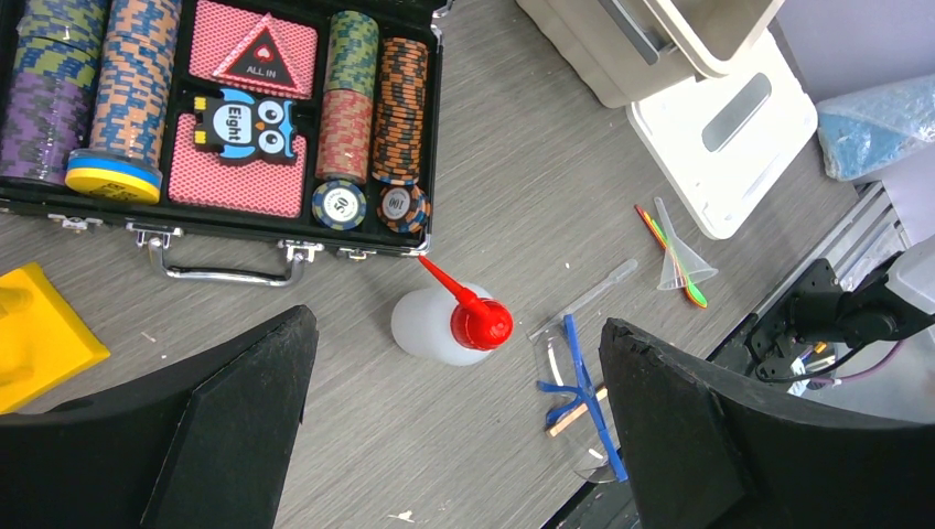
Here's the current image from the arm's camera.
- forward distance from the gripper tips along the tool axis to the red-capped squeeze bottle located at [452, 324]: 9 cm
